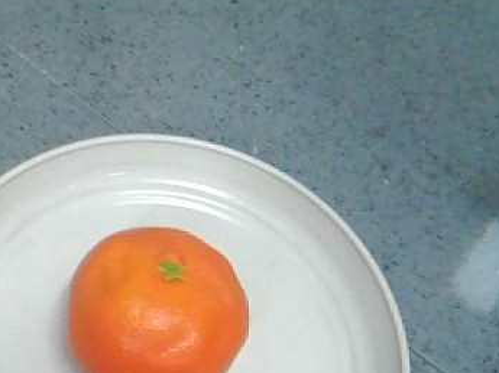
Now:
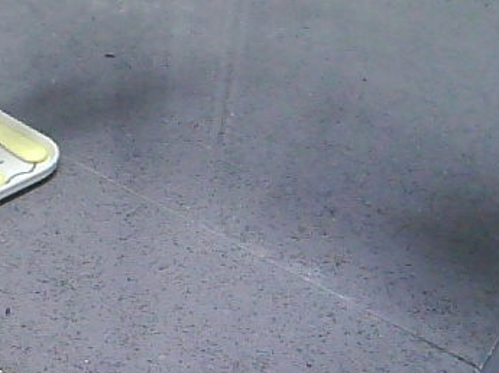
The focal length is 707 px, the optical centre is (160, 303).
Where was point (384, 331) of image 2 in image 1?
out of view
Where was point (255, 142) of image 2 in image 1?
[281, 23]
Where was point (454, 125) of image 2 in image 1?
out of view
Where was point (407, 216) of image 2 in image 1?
[484, 179]
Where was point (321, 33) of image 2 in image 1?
out of view
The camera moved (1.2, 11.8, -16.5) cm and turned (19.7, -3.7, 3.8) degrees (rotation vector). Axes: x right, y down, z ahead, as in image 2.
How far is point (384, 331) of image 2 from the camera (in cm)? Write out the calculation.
Match in image 1: out of view, so can't triangulate
Estimated depth ≈ 44.2 cm
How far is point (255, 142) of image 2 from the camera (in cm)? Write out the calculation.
Match in image 1: (281, 23)
Lens distortion: small
With the camera's turn undone = (281, 23) rotated by (-19.7, 3.7, -3.8) degrees = (308, 269)
Shift in y = 269 − 142 = 127 px
Pixels from centre = 269 − 303 = -34 px
Depth = (focal length × move down − pixels from centre × move ahead) / shift = (707 × 11.8 − (-34) × (-16.5)) / 127 = (8342.6 − 561) / 127 = 7781.6 / 127 = 61.3 cm
